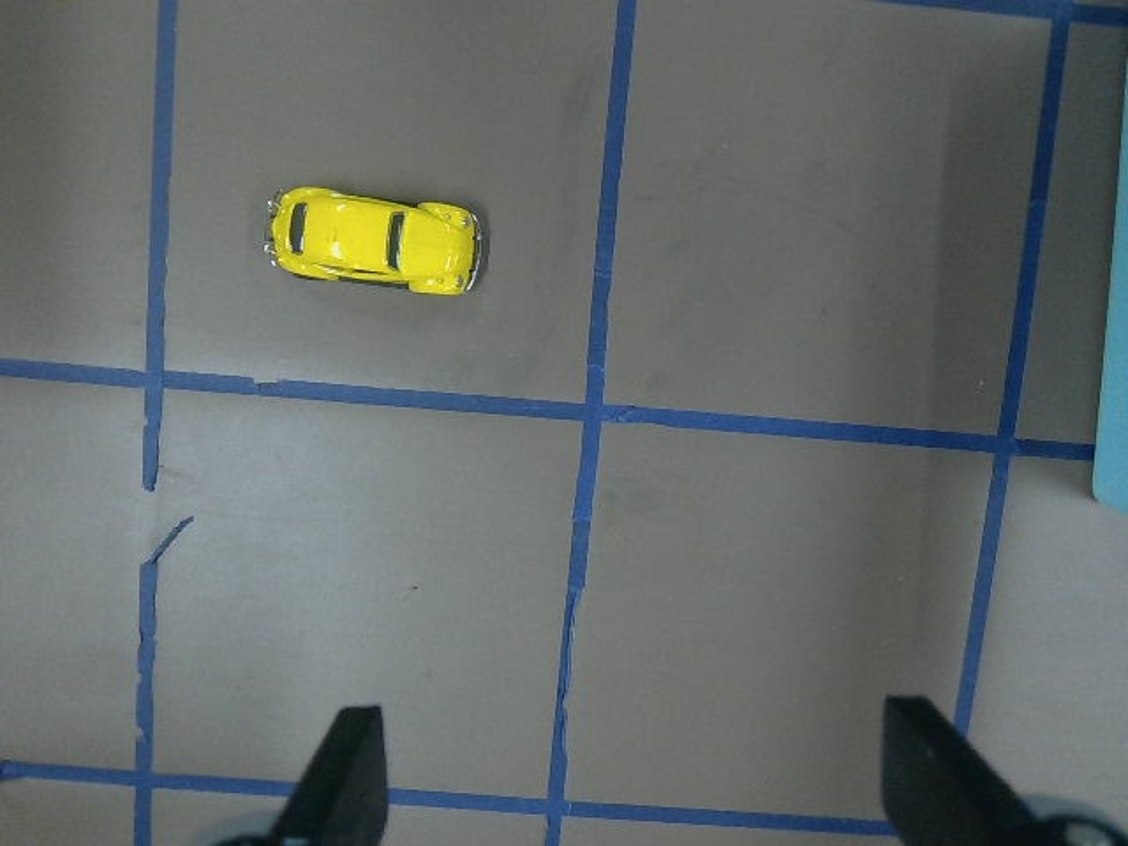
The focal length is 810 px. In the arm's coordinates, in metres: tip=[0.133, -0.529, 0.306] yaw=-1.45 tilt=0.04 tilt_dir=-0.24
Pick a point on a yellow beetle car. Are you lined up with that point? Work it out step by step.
Yellow beetle car: pixel (326, 233)
Spot straight below the gripper: (584, 492)
Offset right in the image ≈ -0.133 m
Offset up in the image ≈ 0.142 m
Image right, in the arm's axes = (cos(yaw), sin(yaw)) = (cos(-1.45), sin(-1.45)) = (0.121, -0.993)
Image up, in the arm's axes = (-sin(yaw), cos(yaw)) = (0.993, 0.121)
Move = offset right · image right + offset up · image up = -0.133 · (0.121, -0.993) + 0.142 · (0.993, 0.121) = (0.125, 0.149) m
Target = tip + move = (0.133, -0.529) + (0.125, 0.149) = (0.258, -0.380) m
Distance to move = √(0.125² + 0.149²) = 0.194 m
Lined up (within 0.02 m)? 0.194 ≥ 0.02, so no
